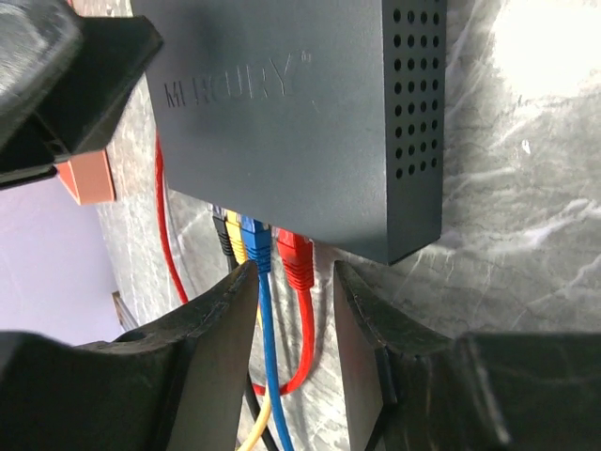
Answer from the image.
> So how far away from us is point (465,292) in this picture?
~109 millimetres
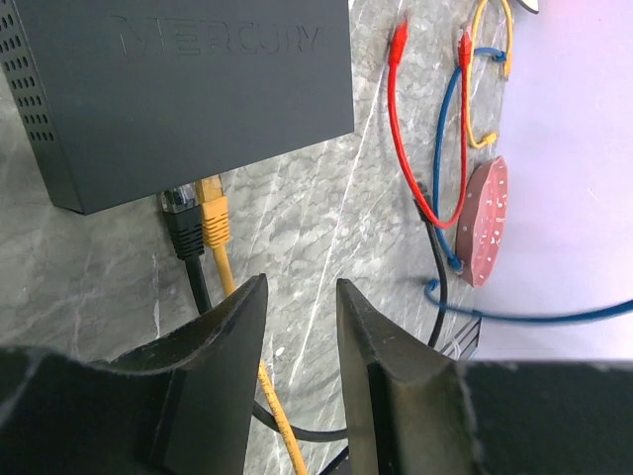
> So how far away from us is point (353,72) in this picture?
~263 millimetres
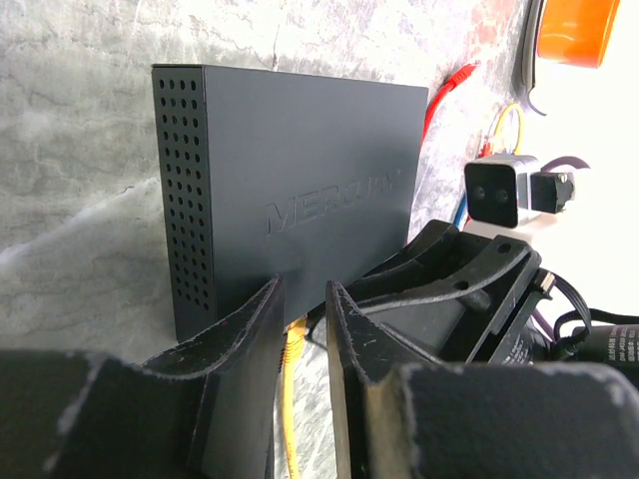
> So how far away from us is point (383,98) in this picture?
~183 millimetres
